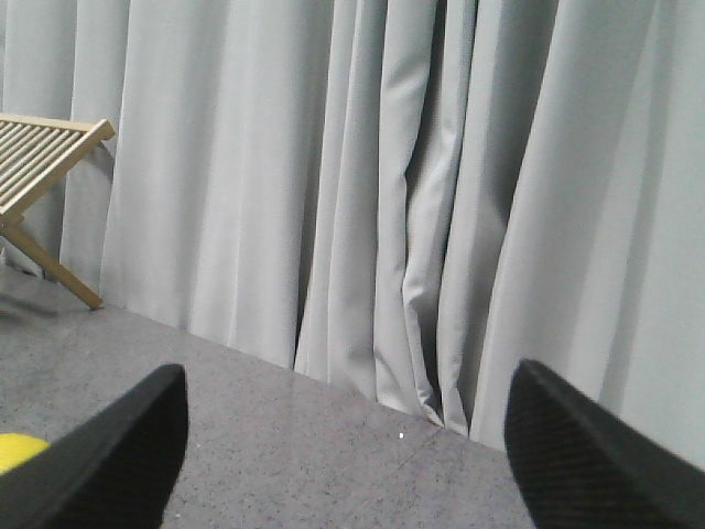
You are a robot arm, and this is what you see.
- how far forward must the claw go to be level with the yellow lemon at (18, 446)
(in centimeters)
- 14.8 centimeters
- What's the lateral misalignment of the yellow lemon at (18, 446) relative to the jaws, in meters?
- 0.185 meters left
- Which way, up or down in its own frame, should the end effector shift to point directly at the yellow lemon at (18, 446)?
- down
